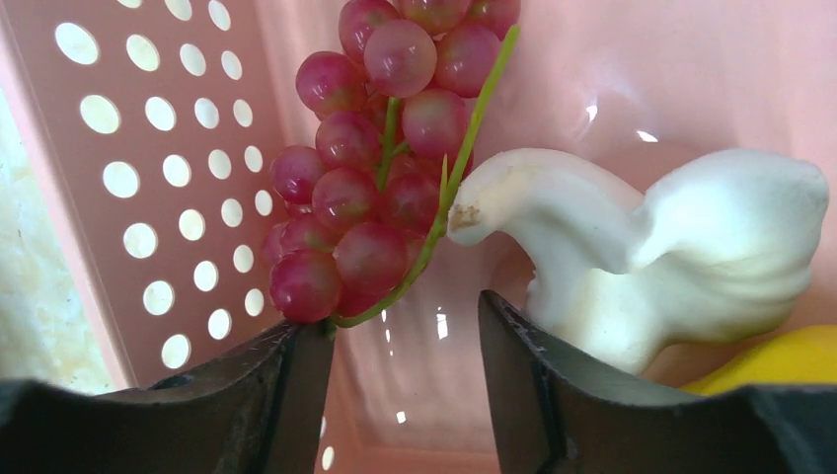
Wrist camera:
Operator: Within the frame, could more equal-width items be lined up side by side to the left of the white vegetable at (671, 257) than to its right?
A) no
B) yes
Robot: B
Operator: If a horizontal line sweeps up the photo from its bottom edge, which would it touch first, the yellow fruit at (780, 360) or the white vegetable at (671, 257)?
A) the white vegetable
B) the yellow fruit
Robot: B
